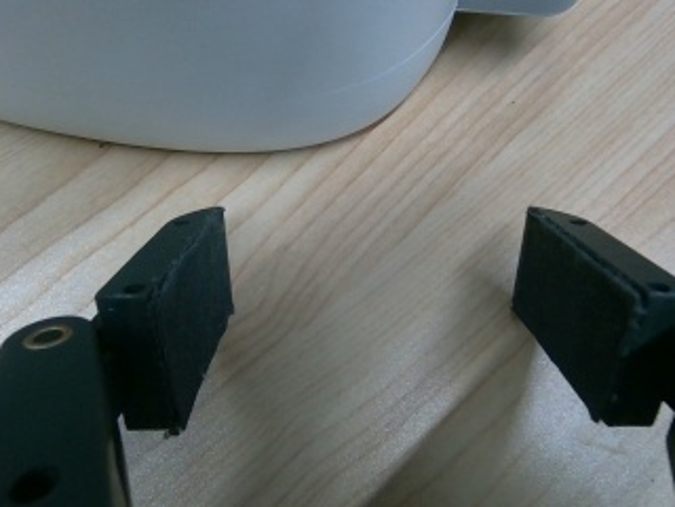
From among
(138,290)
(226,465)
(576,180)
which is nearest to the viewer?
(138,290)

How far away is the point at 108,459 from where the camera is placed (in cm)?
4.9

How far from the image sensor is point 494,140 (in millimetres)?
124

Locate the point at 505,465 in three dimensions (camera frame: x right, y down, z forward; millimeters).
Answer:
(33, 42, 90)

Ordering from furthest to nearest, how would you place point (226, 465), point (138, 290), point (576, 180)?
point (576, 180), point (226, 465), point (138, 290)

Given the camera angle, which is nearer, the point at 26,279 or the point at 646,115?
the point at 26,279

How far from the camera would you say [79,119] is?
110mm

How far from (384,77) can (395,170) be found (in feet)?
0.079

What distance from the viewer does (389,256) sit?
4.30 inches

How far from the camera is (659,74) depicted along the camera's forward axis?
13.6 cm

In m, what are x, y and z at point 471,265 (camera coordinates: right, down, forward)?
(0.032, 0.003, 0.108)

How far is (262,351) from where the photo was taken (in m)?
0.099

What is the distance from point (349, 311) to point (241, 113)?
0.052 meters

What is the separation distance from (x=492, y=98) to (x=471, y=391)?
8.4 centimetres

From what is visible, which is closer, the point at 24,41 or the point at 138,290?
the point at 138,290

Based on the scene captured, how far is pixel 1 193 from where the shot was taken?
11.6 centimetres

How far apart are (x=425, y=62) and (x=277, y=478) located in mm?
102

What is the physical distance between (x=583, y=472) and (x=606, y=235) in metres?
0.048

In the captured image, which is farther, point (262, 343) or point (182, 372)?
point (262, 343)

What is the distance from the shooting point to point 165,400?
0.233 ft

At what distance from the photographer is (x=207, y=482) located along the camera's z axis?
0.089 m

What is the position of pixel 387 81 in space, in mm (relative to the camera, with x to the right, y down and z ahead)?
(12, -41, 108)

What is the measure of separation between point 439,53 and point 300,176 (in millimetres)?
61
